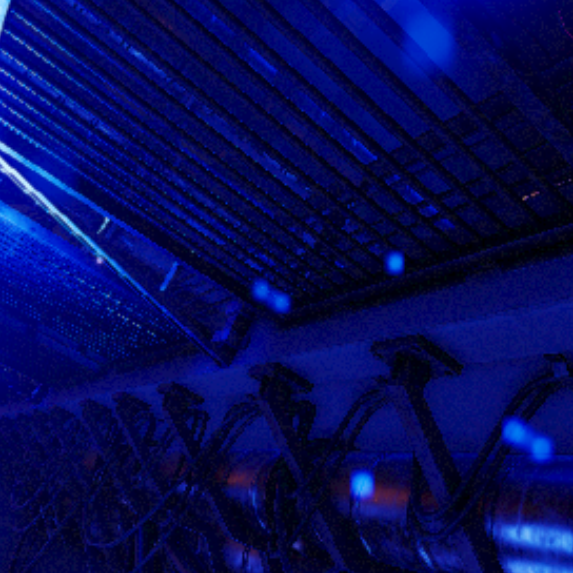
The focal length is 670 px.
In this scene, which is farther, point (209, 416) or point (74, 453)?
point (74, 453)

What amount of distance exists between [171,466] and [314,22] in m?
7.33

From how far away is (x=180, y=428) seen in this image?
21.0 feet

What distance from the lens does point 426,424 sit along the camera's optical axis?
11.2 ft

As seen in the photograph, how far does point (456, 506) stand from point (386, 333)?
1.00m

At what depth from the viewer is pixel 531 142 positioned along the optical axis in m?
11.4

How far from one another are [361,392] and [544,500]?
1644 mm

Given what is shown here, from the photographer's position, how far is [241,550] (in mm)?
7807

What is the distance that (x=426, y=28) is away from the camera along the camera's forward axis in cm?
1057

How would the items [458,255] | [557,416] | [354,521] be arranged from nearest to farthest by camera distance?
[458,255]
[557,416]
[354,521]

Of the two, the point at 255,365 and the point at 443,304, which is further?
the point at 255,365

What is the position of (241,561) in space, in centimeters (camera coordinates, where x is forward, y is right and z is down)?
(774, -50, 325)

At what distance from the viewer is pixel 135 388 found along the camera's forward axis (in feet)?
23.8

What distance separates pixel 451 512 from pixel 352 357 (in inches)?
42.5

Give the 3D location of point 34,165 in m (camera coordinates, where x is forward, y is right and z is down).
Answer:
(4.26, -1.41, -0.67)

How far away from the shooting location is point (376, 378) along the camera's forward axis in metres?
4.30

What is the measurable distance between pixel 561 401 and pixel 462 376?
57 cm

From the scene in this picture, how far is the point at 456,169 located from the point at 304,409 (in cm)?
822

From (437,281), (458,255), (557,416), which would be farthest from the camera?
(557,416)

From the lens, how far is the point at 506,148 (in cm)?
247

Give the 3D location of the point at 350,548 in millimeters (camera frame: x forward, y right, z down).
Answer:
(4775, 487, 1949)

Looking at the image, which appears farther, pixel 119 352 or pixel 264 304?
pixel 119 352

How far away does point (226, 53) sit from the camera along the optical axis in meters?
2.74
